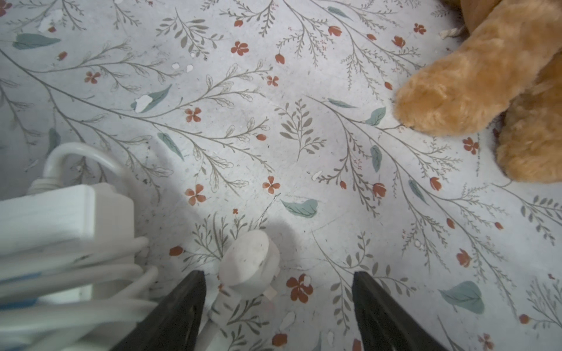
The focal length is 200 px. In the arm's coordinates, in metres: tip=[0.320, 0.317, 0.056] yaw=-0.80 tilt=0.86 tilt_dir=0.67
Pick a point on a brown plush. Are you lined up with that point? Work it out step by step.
Brown plush: pixel (471, 91)
Going straight down, the gripper lands at: (276, 279)
Offset right in the image ≈ 0.138 m
Offset up in the image ≈ 0.117 m
Image right, in the arm's axes = (cos(yaw), sin(yaw)) = (cos(-0.80), sin(-0.80)) = (0.697, -0.717)
Image up, in the arm's axes = (-sin(yaw), cos(yaw)) = (0.717, 0.697)
Move = offset right × image right + offset up × image up = 0.138 × (0.697, -0.717) + 0.117 × (0.717, 0.697) = (0.180, -0.017) m
New position = tip + move = (0.320, 0.317) + (0.180, -0.017) = (0.500, 0.300) m
Length of the move = √(0.180² + (-0.017)²) = 0.181 m
Lined up (within 0.02 m)? 0.181 ≥ 0.02, so no
